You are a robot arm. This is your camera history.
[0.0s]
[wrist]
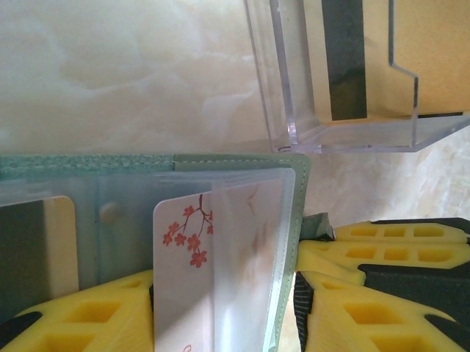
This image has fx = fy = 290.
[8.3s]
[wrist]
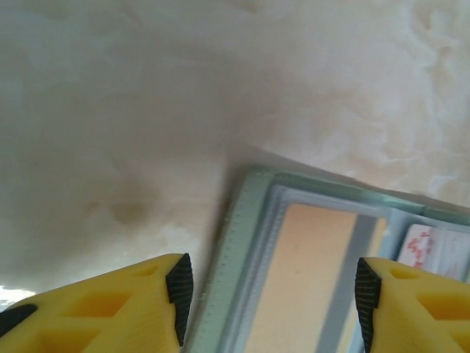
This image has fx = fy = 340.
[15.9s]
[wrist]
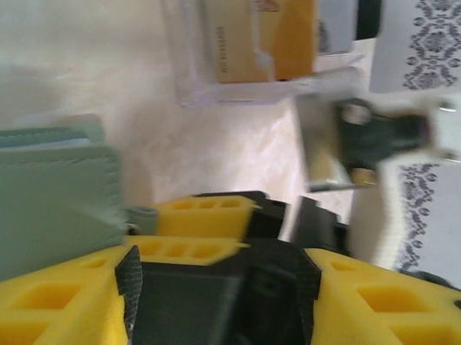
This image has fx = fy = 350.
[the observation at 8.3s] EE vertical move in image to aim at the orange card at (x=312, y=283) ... down
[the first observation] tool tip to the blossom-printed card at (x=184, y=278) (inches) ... 0.8
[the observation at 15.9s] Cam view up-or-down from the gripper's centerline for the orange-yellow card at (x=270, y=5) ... up
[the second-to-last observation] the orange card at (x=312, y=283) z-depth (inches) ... 5.4
